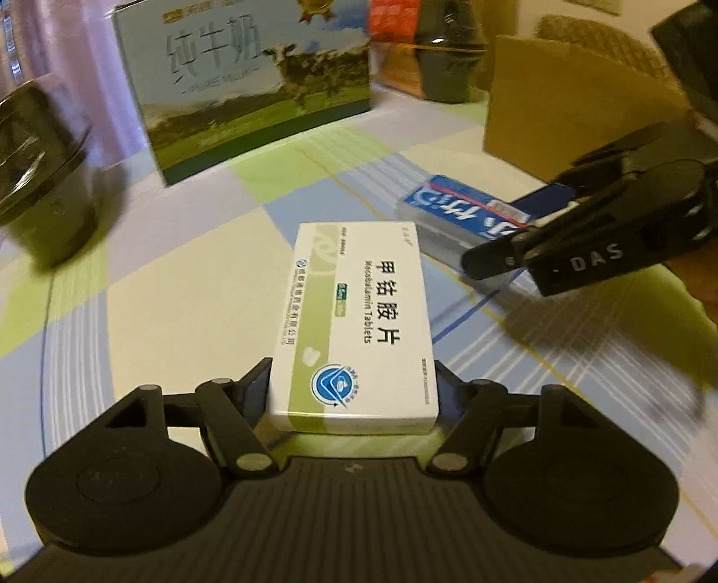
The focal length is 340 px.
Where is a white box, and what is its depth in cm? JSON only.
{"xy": [352, 365], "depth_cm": 13.6}
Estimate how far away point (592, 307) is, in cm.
18.2
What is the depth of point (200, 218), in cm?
26.0
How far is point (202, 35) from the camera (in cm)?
22.2
